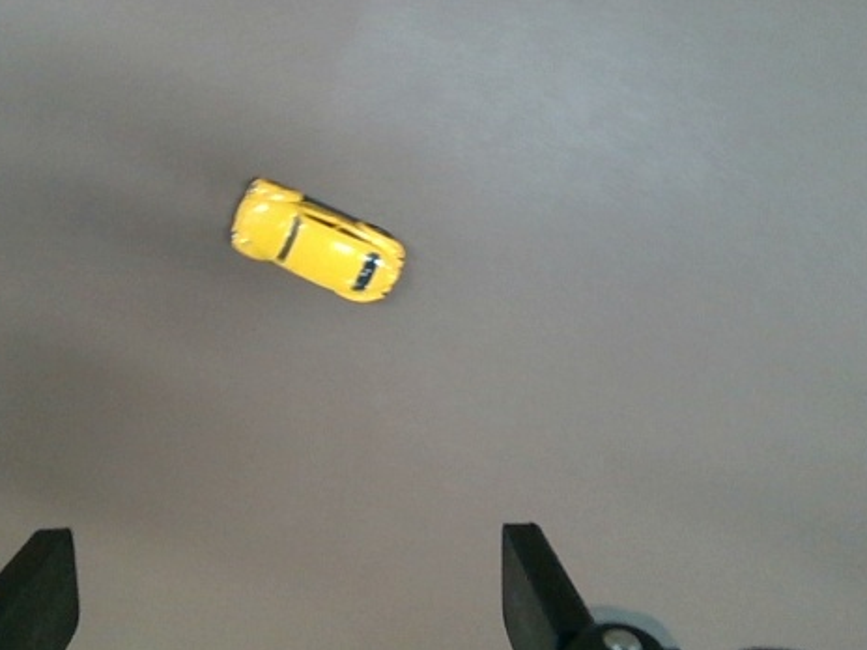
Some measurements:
Could you tell me the width of the yellow beetle car?
Answer: 45 millimeters
Need to know how long the yellow beetle car is before moving on.
Answer: 103 millimeters
What's the distance from my viewpoint to the yellow beetle car?
Answer: 420 millimeters
